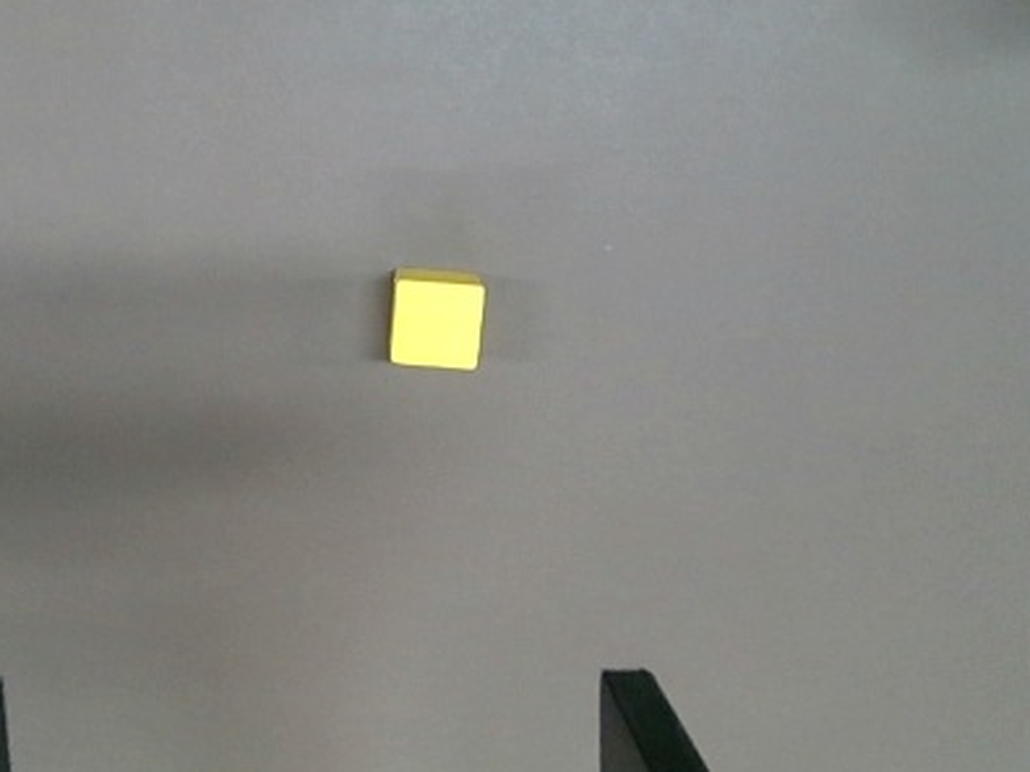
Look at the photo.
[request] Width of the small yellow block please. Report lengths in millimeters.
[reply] 50mm.
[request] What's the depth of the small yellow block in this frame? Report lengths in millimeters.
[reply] 569mm.
